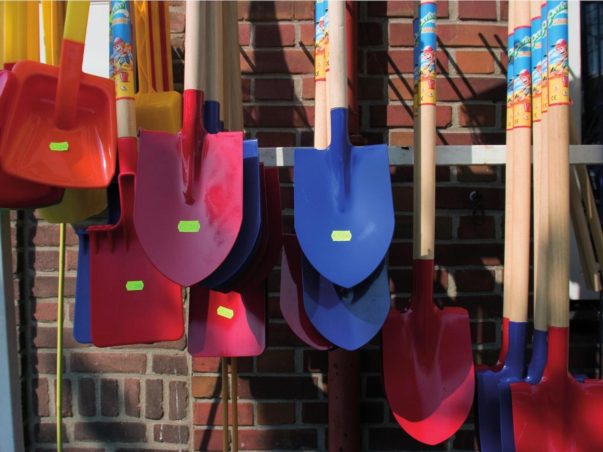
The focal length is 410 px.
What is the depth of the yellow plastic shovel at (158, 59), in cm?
102.3
